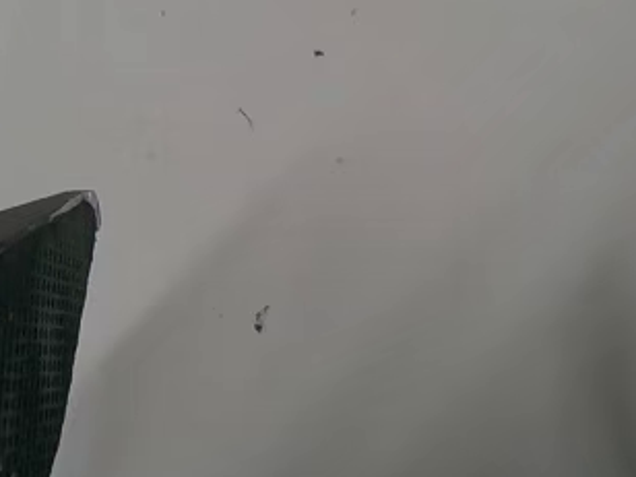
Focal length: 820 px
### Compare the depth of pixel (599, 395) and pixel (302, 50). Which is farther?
Pixel (302, 50) lies farther out.

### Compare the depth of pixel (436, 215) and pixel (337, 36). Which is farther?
Pixel (337, 36) lies farther out.

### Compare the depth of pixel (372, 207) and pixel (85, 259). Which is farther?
Pixel (372, 207) lies farther out.

